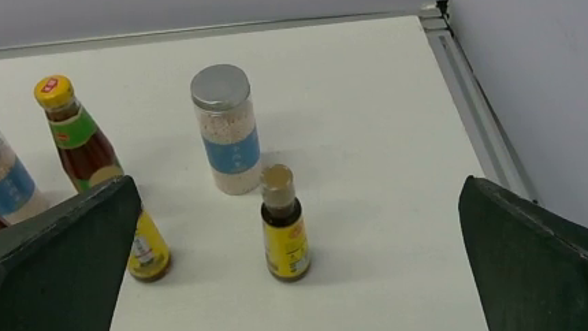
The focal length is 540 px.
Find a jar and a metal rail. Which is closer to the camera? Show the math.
Jar: pixel (224, 127), depth: about 53.8 cm
Metal rail: pixel (477, 114), depth: about 70.0 cm
Depths: 53.8 < 70.0
Answer: jar
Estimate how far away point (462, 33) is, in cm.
83.9
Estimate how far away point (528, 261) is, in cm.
10.2
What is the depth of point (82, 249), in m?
0.114
